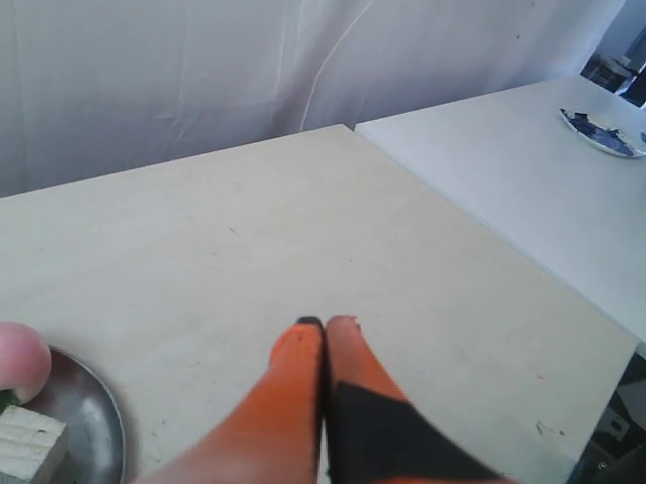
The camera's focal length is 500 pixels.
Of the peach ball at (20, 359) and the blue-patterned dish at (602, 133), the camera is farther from the blue-patterned dish.
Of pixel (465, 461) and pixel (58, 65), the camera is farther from pixel (58, 65).
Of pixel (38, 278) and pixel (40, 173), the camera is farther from pixel (40, 173).
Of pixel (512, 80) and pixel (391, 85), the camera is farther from pixel (512, 80).
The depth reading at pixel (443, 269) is 81.6 centimeters.
